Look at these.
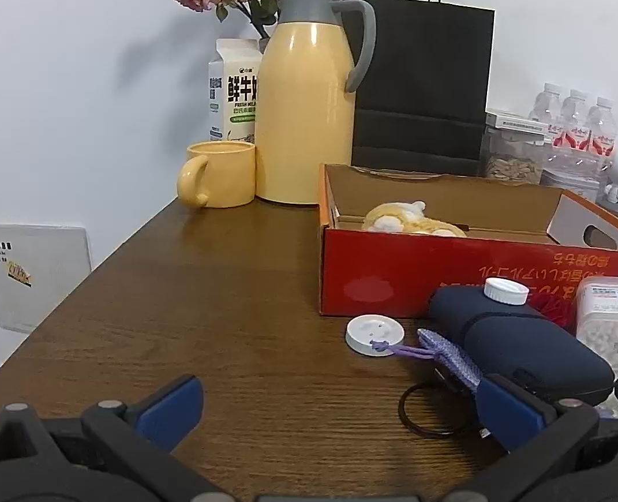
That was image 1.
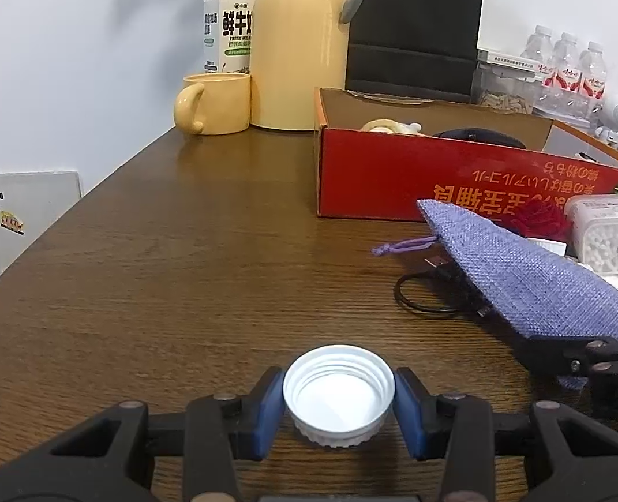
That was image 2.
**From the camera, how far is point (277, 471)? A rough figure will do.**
147 mm

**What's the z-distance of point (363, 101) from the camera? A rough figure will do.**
503 mm

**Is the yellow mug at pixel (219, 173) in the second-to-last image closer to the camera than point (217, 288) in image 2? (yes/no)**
no

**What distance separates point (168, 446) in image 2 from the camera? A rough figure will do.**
91 mm

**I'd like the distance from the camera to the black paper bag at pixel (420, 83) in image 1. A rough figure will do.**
649 mm

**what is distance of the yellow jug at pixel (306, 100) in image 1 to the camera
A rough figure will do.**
534 mm

